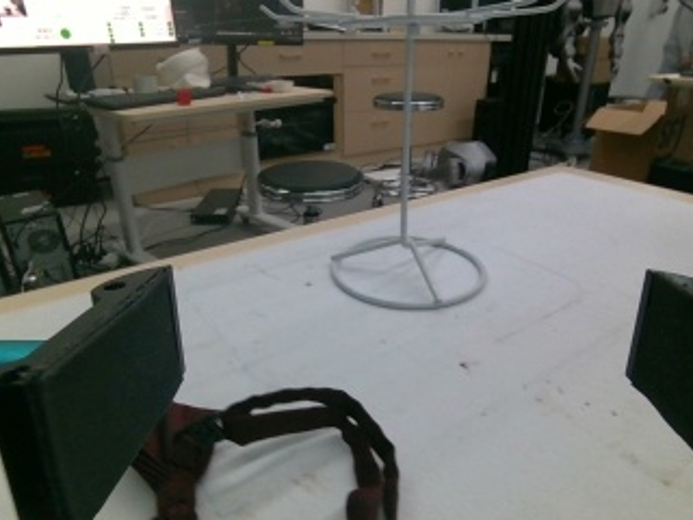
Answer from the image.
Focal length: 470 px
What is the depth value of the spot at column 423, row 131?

3.49 metres

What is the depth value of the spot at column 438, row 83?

3.43 metres

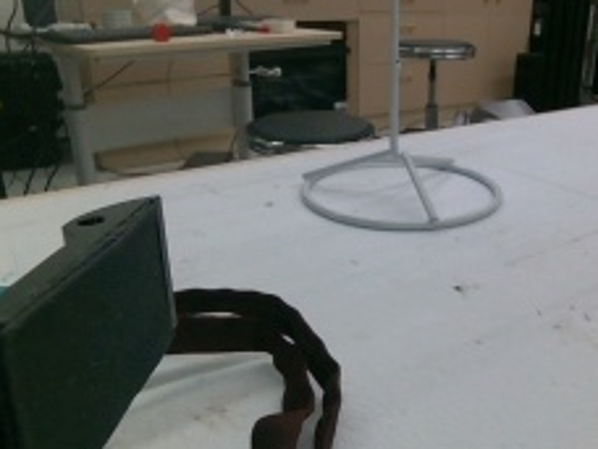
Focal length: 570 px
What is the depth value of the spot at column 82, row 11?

2.45 metres

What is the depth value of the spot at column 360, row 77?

3.11 metres

